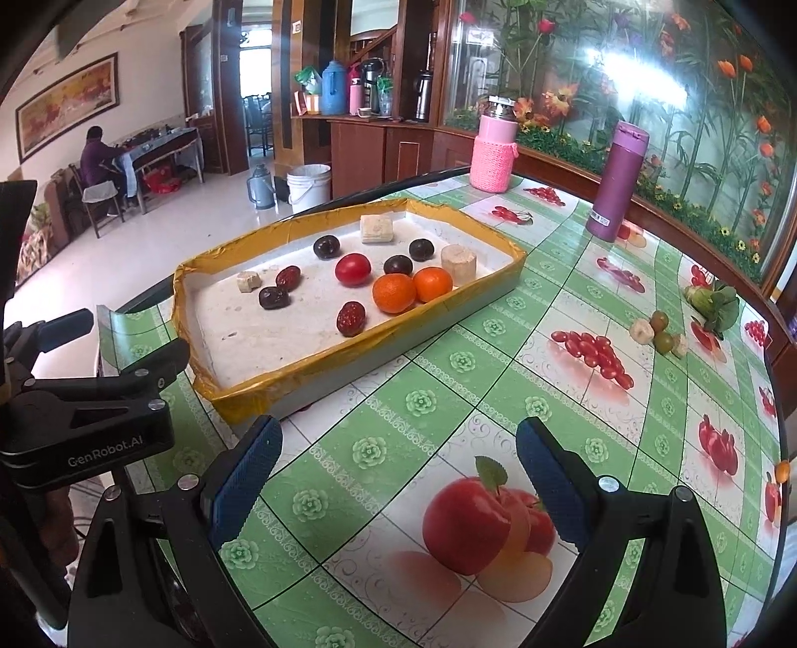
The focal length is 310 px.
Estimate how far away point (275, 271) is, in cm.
29.1
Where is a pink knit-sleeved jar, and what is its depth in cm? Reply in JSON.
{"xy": [492, 149], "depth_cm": 44.7}
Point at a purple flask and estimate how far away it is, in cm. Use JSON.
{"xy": [618, 181], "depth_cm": 35.8}
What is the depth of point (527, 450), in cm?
9.8
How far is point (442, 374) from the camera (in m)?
0.22
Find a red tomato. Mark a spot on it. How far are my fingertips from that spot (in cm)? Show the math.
Where the fingertips would meet: at (398, 417), depth ≈ 12.9 cm
Red tomato: at (352, 269), depth ≈ 26.9 cm
Ahead = object depth − fingertip depth = 26.9 − 12.9 = 14.0 cm
Right of the fingertips ≈ -4.0 cm
Down from the fingertips ≈ -9.3 cm
Straight-line distance = √(ahead² + right² + down²) = √(14.0² + (-4.0)² + (-9.3)²) = 17.3 cm
